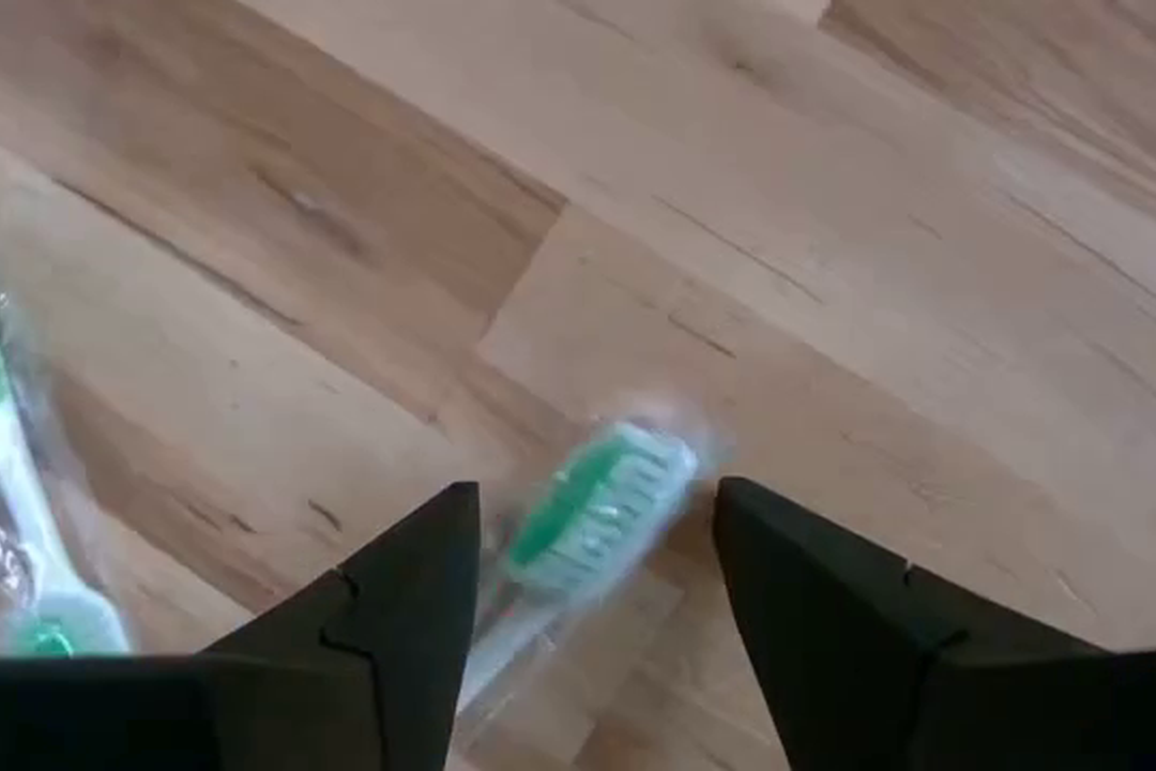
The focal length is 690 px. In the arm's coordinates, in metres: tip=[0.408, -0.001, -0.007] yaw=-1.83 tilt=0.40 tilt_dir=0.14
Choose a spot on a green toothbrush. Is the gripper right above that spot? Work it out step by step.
Green toothbrush: at (570, 521)
Going straight down, the gripper lands at: (609, 504)
Error right in the picture ≈ -0.006 m
Error up in the picture ≈ -0.003 m
Picture right, in the arm's axes = (cos(yaw), sin(yaw)) = (cos(-1.83), sin(-1.83)) = (-0.256, -0.967)
Picture up, in the arm's axes = (-sin(yaw), cos(yaw)) = (0.967, -0.256)
Move = error right * picture right + error up * picture up = -0.006 * (-0.256, -0.967) + (-0.003) * (0.967, -0.256) = (-0.001, 0.007) m
Target = tip + move = (0.408, -0.001) + (-0.001, 0.007) = (0.407, 0.006) m
Distance to move = sqrt((-0.001)^2 + 0.007^2) = 0.007 m
Lined up (within 0.02 m)? 0.007 < 0.02, so yes
